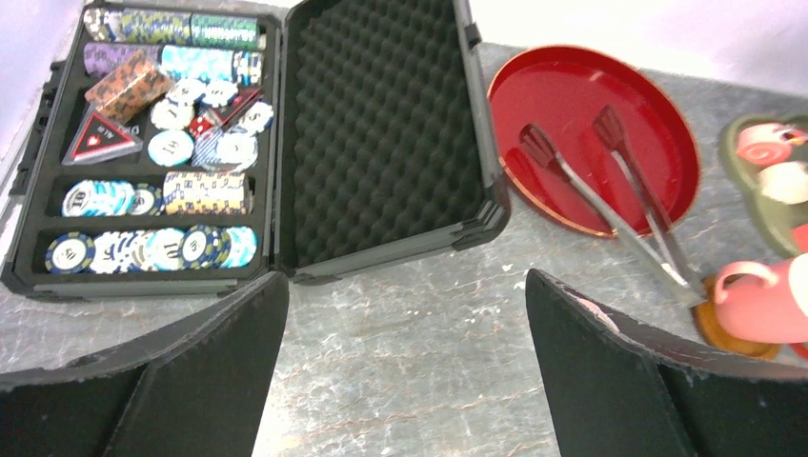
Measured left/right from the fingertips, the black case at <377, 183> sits 2.6 cm left.
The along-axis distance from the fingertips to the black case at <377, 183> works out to 18.5 cm.
